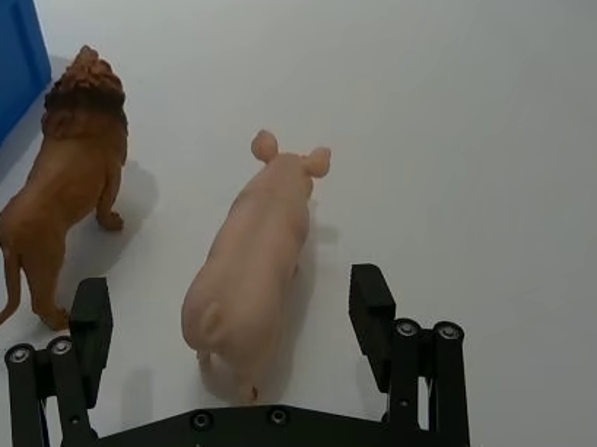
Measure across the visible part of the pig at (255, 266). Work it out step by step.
Real size ≈ 2.8 cm
Opposite edges: (209, 253), (292, 277)
Size in pixels = √((292 - 209)² + (277 - 253)²) = 86 px
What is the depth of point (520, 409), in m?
0.19
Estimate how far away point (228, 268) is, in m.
0.18
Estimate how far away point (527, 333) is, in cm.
20.9
